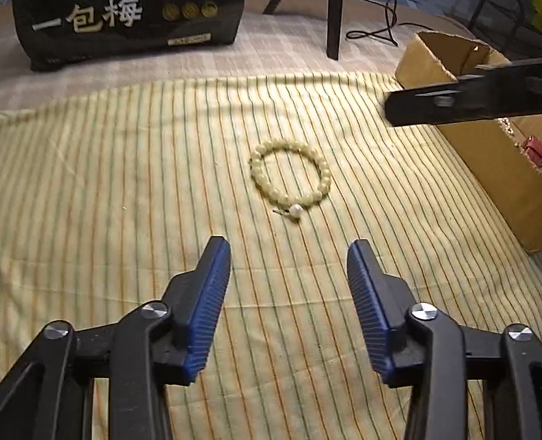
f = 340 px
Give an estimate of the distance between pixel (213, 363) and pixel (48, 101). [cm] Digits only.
24.8
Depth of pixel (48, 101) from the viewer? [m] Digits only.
0.236
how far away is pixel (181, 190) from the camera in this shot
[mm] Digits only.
217
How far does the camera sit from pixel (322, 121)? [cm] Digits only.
27.7
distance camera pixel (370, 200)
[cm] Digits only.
23.9
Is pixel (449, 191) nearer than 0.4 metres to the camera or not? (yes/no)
Yes
